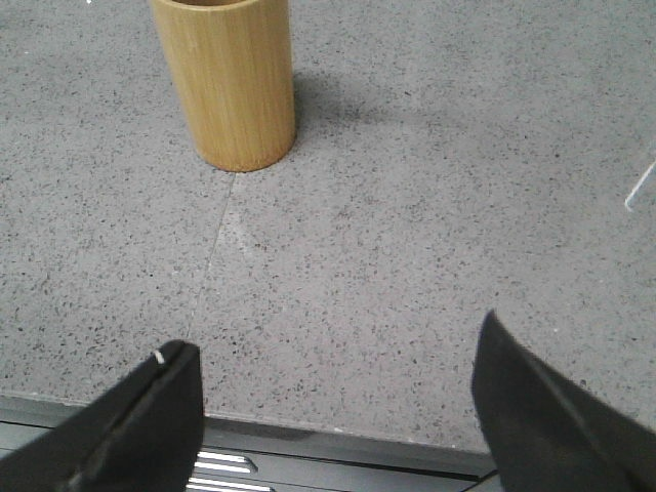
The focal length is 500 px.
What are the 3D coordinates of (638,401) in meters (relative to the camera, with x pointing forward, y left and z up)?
(0.281, -0.173, -0.092)

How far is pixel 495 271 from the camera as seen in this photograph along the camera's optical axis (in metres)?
0.328

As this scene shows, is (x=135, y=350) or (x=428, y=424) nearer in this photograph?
(x=428, y=424)

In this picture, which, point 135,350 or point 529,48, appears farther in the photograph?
point 529,48

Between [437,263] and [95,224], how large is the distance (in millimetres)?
235

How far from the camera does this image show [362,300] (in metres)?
0.318

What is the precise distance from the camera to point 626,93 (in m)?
0.417

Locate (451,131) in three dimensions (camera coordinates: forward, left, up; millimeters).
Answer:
(397, -99, 80)

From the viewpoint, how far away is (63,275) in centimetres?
33.1

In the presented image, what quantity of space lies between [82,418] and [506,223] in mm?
315

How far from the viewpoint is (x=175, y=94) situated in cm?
42.4

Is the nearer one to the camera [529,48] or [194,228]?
[194,228]

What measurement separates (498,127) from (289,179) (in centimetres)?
17.1

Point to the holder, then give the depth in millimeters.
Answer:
(224, 78), 302 millimeters

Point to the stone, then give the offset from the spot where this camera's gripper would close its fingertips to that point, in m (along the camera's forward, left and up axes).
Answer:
(210, 257), offset (0.220, 0.079, 0.016)

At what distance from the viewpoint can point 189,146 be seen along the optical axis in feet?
1.287

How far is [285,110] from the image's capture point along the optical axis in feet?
1.144

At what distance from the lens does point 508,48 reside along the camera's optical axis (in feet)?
1.484

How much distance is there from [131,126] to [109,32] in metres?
0.131
